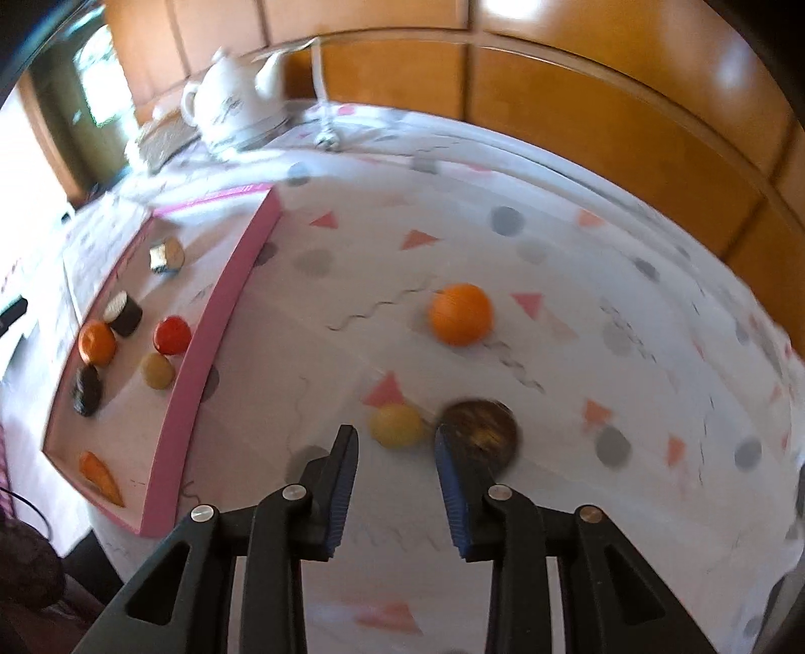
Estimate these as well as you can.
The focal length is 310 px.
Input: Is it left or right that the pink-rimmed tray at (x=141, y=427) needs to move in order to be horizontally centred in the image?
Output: right
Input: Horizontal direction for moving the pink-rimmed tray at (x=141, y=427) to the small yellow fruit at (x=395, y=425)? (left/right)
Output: right
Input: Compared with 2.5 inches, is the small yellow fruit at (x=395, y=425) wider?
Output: no
